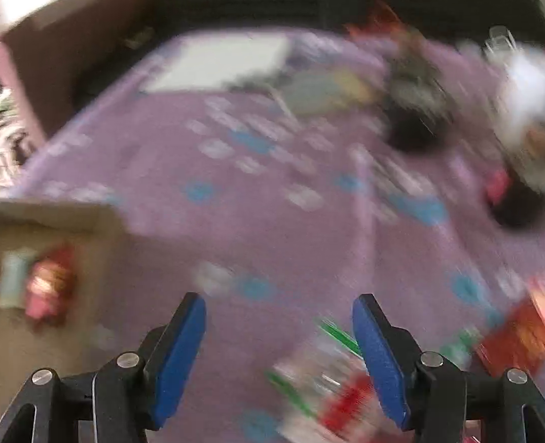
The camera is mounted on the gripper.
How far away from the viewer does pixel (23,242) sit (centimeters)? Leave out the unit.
24.5
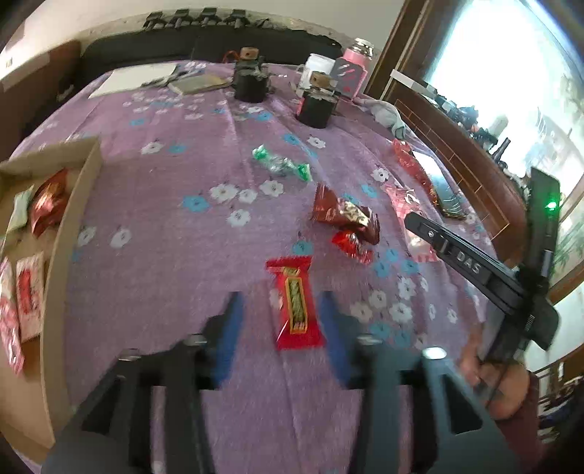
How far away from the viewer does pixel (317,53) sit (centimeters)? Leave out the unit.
110.9
